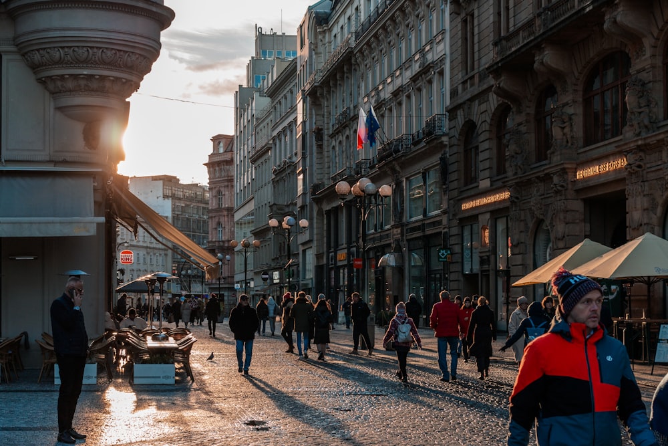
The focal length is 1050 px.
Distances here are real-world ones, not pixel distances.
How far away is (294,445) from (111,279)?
60.0 feet

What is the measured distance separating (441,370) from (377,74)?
36.1 meters

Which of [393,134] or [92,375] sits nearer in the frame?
[92,375]

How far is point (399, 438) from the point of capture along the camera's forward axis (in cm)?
1202

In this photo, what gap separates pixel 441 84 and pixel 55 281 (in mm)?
26088

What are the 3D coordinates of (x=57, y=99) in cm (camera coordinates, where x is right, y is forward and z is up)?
(-549, 2086, 245)

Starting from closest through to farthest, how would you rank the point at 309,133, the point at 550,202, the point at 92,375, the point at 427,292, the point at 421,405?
1. the point at 421,405
2. the point at 92,375
3. the point at 550,202
4. the point at 427,292
5. the point at 309,133

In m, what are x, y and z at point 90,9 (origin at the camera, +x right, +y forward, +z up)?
(-4.74, 20.45, 4.15)

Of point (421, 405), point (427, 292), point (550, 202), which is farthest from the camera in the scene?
point (427, 292)

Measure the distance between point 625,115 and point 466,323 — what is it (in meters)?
8.95

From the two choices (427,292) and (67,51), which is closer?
(67,51)

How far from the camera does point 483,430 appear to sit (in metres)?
12.8

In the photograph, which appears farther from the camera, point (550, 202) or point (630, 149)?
point (550, 202)

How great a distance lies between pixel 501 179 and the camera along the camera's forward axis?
1447 inches

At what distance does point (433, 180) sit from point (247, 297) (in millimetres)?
22218

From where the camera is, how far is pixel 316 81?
67625mm

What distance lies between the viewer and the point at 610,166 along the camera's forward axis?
2828 centimetres

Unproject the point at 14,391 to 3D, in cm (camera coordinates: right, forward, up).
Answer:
(-520, 1711, -274)

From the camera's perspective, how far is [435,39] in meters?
44.6

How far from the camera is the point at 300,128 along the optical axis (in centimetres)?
7419

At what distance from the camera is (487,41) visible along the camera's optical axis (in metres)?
38.2

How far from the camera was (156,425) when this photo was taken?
13148mm

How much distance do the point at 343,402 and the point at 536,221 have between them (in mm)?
19085
